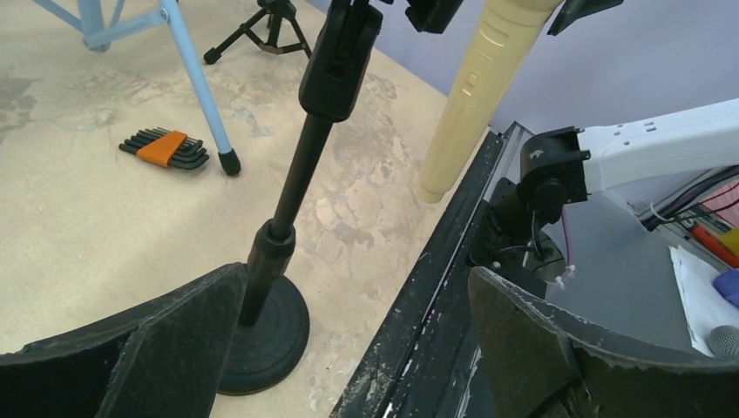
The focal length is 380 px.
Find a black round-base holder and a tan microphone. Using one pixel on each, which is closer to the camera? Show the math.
Black round-base holder: at (267, 344), depth ~ 30.5 cm
Tan microphone: at (514, 19), depth ~ 19.6 cm
Depths: 19.6 < 30.5
Closer to the camera: tan microphone
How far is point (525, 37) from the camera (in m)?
0.203
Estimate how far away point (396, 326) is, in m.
0.377
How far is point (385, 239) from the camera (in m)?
0.439
